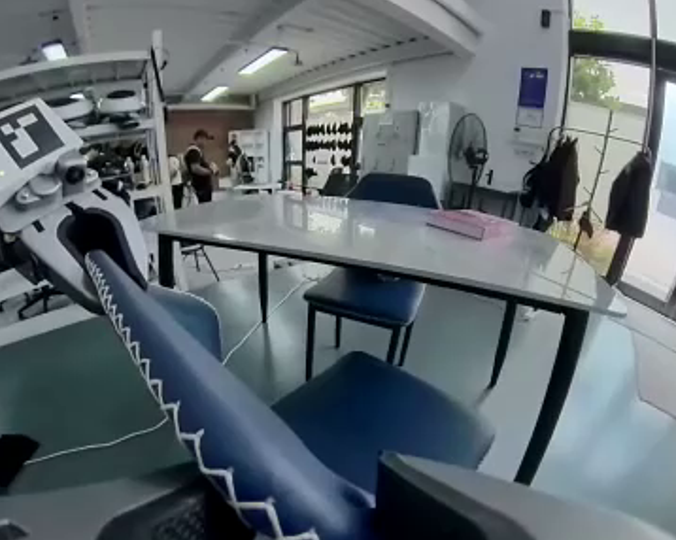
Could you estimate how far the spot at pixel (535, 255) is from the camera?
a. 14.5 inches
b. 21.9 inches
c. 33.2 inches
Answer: b. 21.9 inches
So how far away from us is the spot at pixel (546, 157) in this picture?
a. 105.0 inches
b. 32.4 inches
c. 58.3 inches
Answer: a. 105.0 inches
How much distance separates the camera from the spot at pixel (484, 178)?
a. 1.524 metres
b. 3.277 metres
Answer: b. 3.277 metres
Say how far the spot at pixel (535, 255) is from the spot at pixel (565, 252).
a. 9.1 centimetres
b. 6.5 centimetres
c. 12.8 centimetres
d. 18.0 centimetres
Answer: d. 18.0 centimetres
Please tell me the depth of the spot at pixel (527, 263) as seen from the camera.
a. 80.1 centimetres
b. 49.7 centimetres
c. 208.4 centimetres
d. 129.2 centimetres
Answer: b. 49.7 centimetres
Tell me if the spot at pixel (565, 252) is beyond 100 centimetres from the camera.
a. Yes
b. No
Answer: b. No
